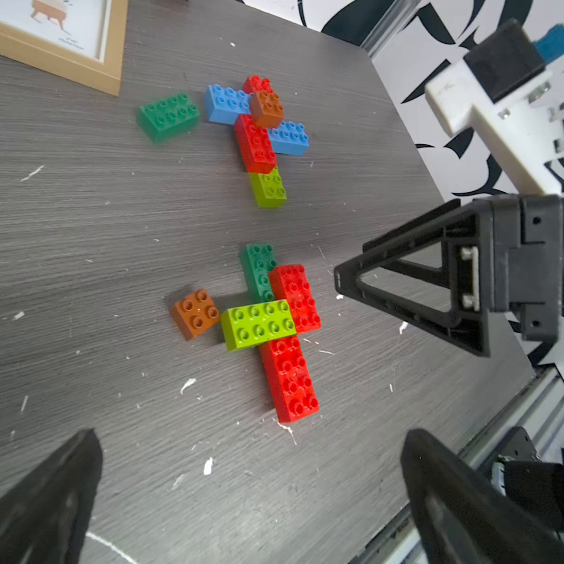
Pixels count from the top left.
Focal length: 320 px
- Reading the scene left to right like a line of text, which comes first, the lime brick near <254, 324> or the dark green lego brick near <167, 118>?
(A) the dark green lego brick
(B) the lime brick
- A
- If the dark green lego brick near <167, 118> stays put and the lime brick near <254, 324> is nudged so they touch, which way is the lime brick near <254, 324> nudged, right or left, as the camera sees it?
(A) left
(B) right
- A
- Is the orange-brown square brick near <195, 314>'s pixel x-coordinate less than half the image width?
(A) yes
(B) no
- A
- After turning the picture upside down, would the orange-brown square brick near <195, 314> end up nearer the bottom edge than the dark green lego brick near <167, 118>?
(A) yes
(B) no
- B
